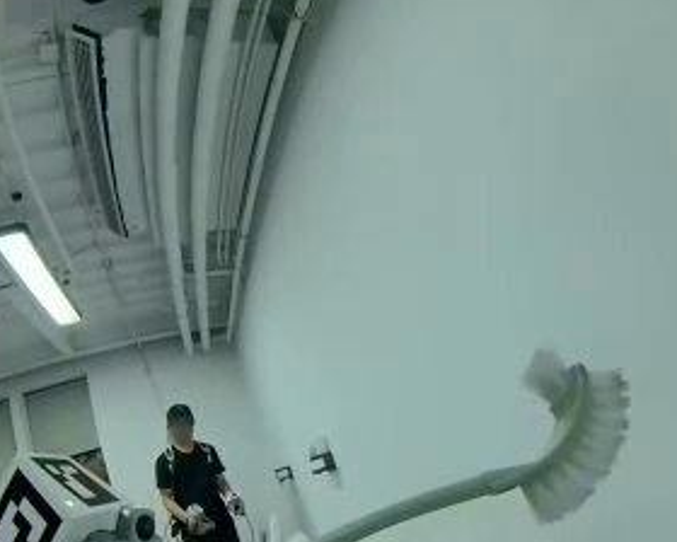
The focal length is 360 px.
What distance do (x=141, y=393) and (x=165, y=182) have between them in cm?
228.1

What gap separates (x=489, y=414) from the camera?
2.045 ft

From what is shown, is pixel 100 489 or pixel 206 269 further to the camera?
pixel 206 269

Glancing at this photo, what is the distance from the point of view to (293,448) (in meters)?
2.114

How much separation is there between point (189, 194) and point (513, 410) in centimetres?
193.9

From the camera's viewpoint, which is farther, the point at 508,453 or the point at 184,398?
the point at 184,398

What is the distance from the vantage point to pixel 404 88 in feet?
2.874

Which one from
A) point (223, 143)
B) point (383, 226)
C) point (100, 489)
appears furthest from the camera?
point (223, 143)

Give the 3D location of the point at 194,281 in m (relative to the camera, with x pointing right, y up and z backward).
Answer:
(-0.997, -0.038, -2.665)

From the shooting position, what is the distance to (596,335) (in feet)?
1.420

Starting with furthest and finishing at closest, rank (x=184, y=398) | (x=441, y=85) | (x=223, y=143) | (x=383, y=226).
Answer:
(x=184, y=398), (x=223, y=143), (x=383, y=226), (x=441, y=85)

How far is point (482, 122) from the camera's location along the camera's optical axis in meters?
0.653

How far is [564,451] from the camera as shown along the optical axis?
150 millimetres

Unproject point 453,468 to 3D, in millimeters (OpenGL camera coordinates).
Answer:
(255, -444, -726)

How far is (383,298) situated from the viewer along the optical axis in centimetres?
99.2

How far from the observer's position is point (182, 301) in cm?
279.7

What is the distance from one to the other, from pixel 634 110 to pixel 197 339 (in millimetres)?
3709

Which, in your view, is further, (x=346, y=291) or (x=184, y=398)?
(x=184, y=398)

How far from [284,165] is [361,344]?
0.936m

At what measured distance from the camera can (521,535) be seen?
0.518m

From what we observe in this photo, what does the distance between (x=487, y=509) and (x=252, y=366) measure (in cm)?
250.2

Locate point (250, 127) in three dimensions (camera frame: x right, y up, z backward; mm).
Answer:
(-413, 672, -1832)

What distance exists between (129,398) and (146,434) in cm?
37.7
